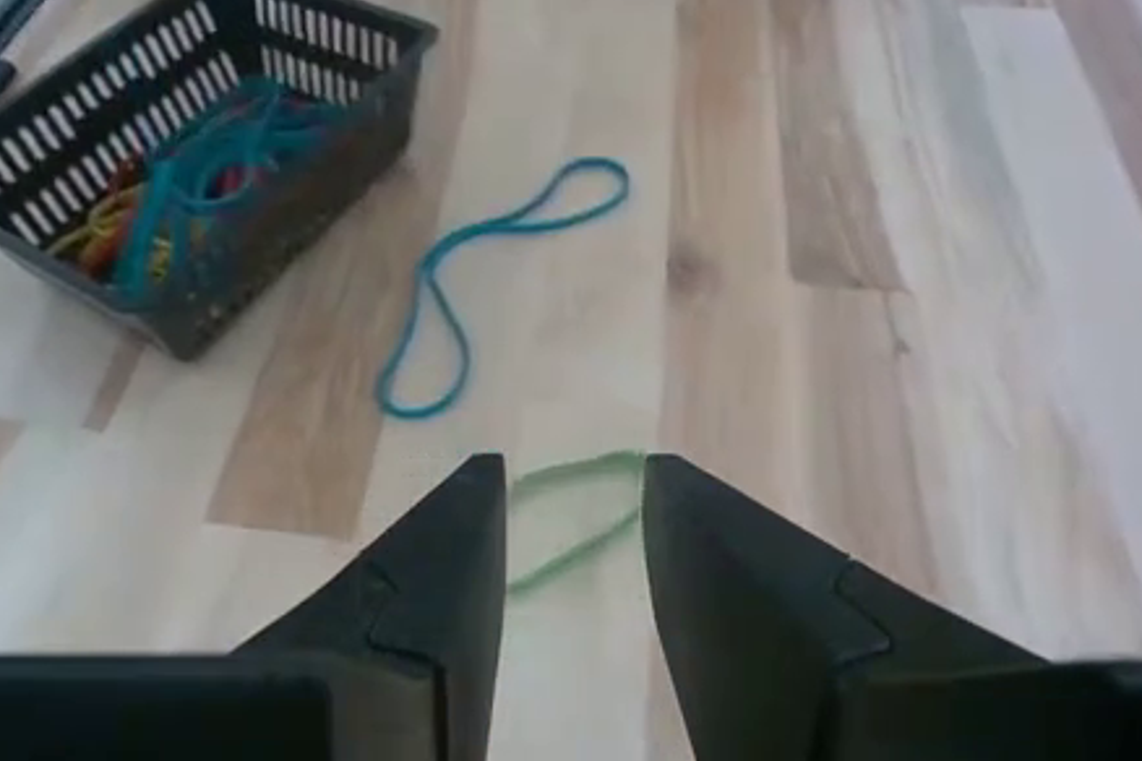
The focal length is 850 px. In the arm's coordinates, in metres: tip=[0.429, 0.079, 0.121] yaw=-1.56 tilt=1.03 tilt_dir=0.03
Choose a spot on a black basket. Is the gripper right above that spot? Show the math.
Black basket: at (241, 24)
Going straight down, the gripper lands at: (551, 736)
Offset right in the image ≈ -0.121 m
Offset up in the image ≈ 0.268 m
Image right, in the arm's axes = (cos(yaw), sin(yaw)) = (cos(-1.56), sin(-1.56)) = (0.011, -1.000)
Image up, in the arm's axes = (-sin(yaw), cos(yaw)) = (1.000, 0.011)
Move = offset right × image right + offset up × image up = -0.121 × (0.011, -1.000) + 0.268 × (1.000, 0.011) = (0.267, 0.124) m
New position = tip + move = (0.429, 0.079) + (0.267, 0.124) = (0.696, 0.203) m
Length of the move = √(0.267² + 0.124²) = 0.294 m
Lined up (within 0.02 m)? 0.294 ≥ 0.02, so no
